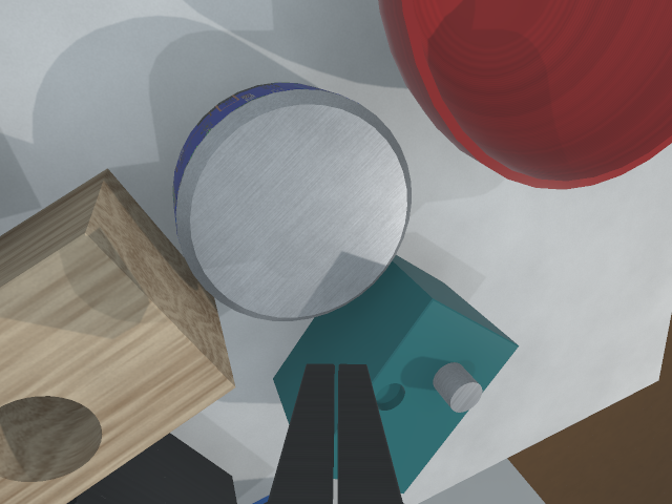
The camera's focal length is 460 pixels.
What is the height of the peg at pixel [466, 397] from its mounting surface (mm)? 12
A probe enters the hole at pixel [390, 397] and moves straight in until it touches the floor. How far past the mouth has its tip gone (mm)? 4
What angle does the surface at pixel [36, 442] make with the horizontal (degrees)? 90
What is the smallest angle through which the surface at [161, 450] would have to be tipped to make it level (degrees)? 90
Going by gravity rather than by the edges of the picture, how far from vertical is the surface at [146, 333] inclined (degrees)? 90
